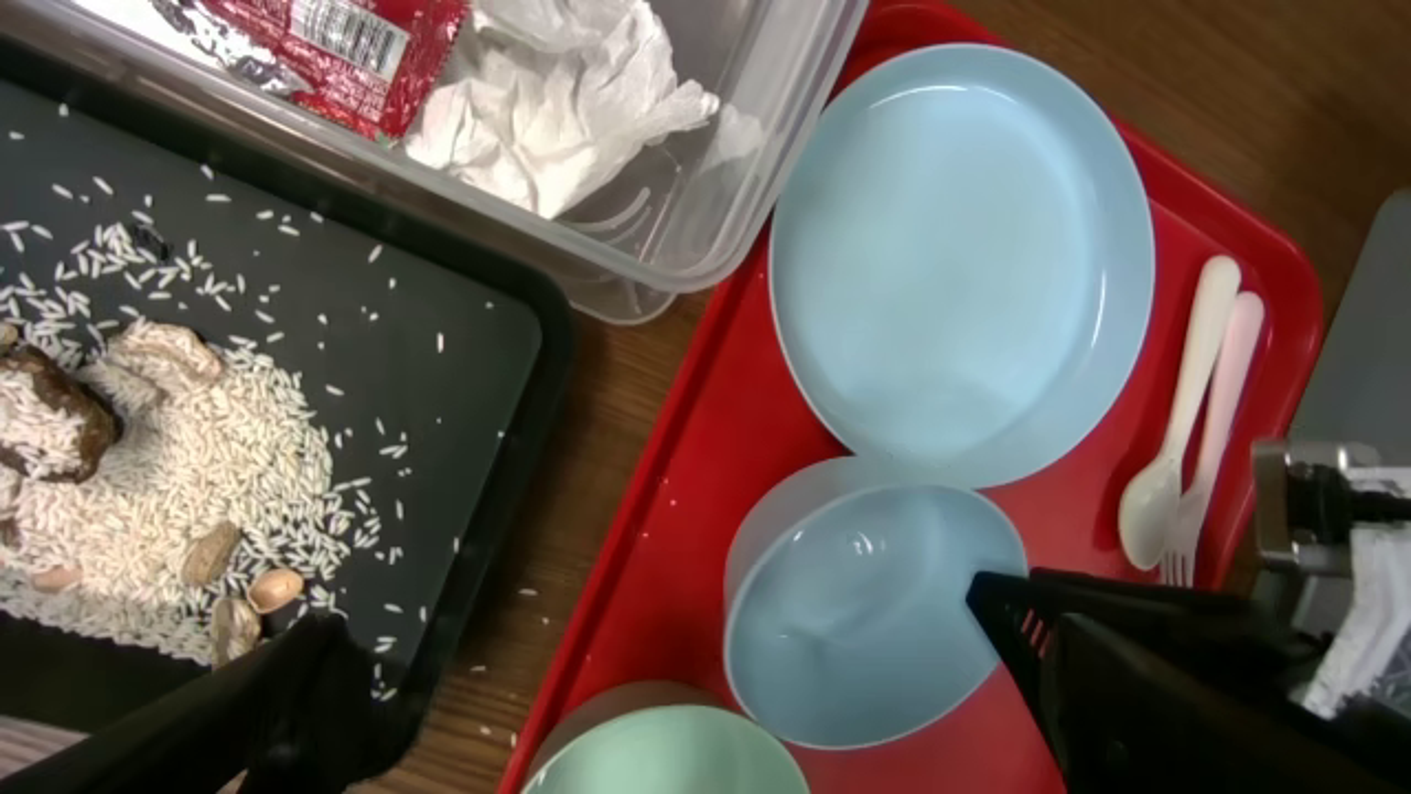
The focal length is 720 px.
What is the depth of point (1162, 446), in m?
0.348
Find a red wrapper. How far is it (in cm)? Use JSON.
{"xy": [364, 47], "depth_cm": 22.4}
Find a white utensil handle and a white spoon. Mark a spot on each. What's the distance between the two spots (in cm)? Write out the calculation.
White utensil handle: pixel (1218, 287), depth ≈ 34.7 cm
White spoon: pixel (1154, 488), depth ≈ 34.4 cm
Offset in the image plane ≈ 10.3 cm
Depth offset = 34.7 - 34.4 = 0.3 cm
Straight-line distance = sqrt(offset in the image plane^2 + depth offset^2) = sqrt(10.3^2 + 0.3^2) = 10.3 cm
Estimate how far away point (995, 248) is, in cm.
32.0
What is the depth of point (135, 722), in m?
0.065
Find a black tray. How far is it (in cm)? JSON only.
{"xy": [468, 296], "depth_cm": 26.9}
